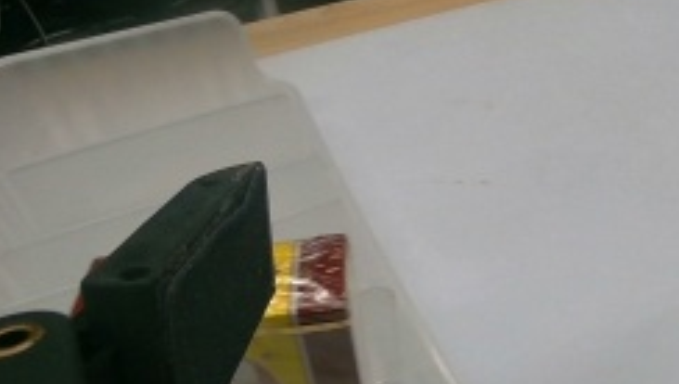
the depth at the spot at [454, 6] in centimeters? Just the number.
49.5
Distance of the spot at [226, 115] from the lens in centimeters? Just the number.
29.3
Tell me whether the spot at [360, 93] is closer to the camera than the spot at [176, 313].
No.
